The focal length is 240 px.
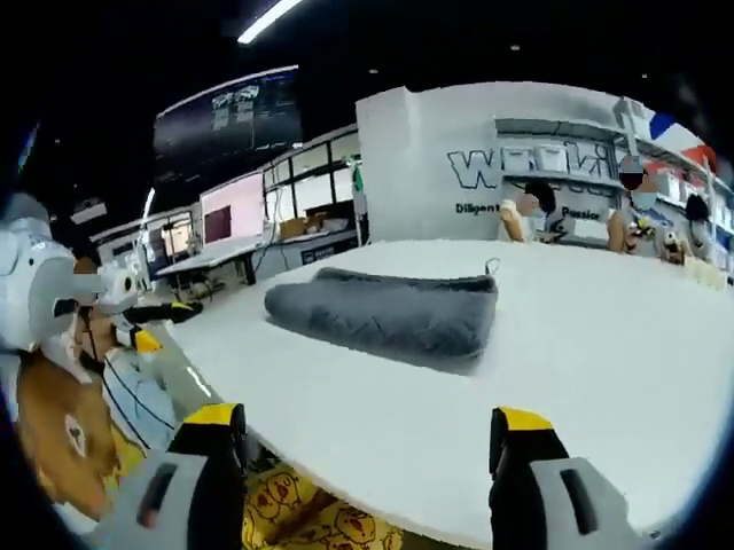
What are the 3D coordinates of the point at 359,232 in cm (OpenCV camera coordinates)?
(-12.4, -77.7, 292.4)

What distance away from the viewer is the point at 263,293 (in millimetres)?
625

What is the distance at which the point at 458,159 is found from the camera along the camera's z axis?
8.369 ft

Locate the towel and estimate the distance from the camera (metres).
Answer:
(390, 309), 0.311 metres

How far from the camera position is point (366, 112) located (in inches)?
103.86

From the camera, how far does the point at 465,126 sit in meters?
2.34

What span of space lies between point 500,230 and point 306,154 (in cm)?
421.3

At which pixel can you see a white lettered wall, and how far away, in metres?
(516, 160), 1.789 metres

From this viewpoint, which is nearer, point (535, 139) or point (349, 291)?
point (349, 291)

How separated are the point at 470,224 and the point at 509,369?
116.90 inches

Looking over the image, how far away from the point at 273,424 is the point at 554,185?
335.8 cm

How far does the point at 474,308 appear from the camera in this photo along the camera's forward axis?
274mm

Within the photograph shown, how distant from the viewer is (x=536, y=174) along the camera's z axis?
5.350ft

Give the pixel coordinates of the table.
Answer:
(572,389)

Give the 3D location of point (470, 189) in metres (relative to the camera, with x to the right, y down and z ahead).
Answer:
(1.270, -1.320, 2.635)

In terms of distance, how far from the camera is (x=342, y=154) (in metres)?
3.81

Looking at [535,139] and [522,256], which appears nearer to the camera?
[522,256]

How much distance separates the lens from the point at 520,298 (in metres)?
0.39

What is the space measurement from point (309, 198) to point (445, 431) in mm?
4919

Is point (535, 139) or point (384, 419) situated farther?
point (535, 139)
